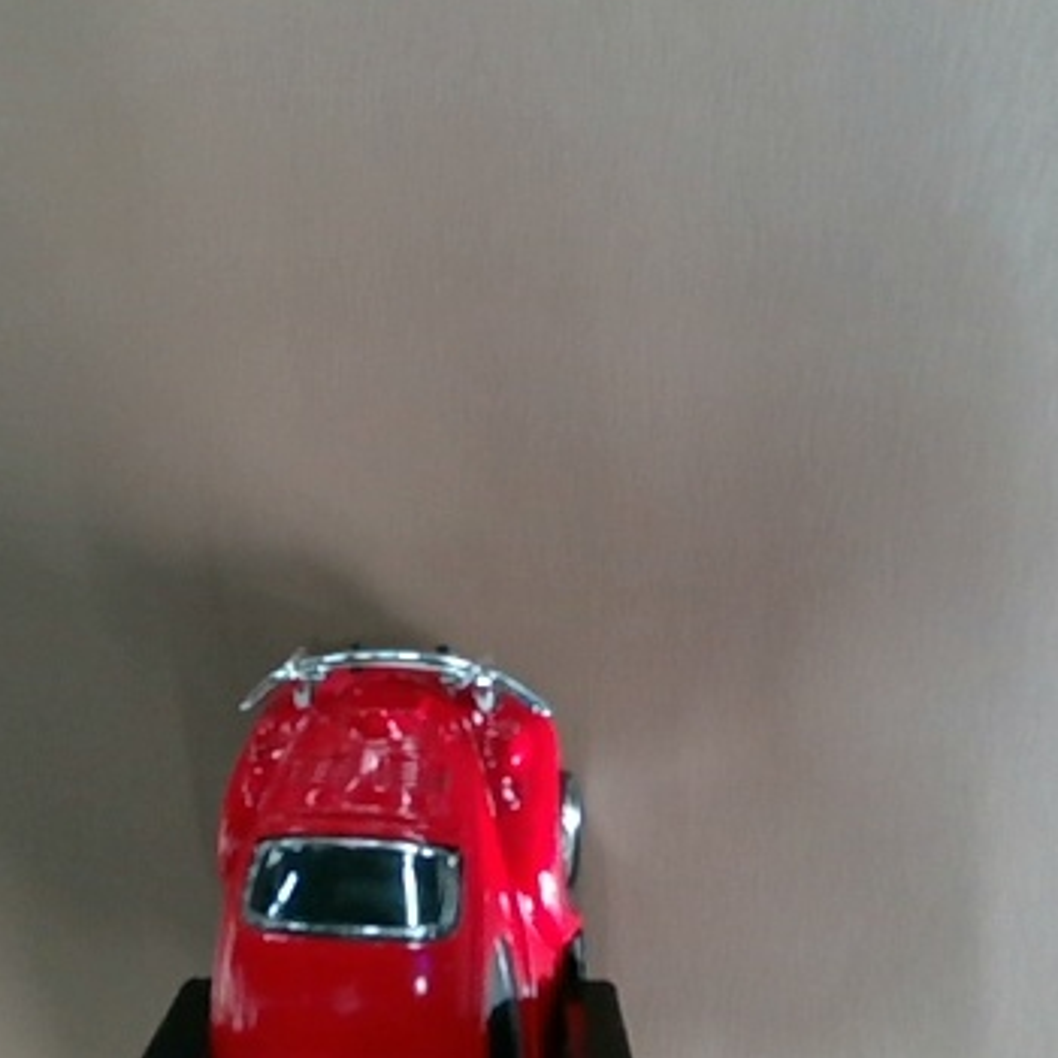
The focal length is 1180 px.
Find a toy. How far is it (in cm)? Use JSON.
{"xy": [388, 887], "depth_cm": 12.7}
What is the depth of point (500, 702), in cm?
14.6
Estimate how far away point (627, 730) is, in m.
0.153
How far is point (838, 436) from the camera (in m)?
0.138
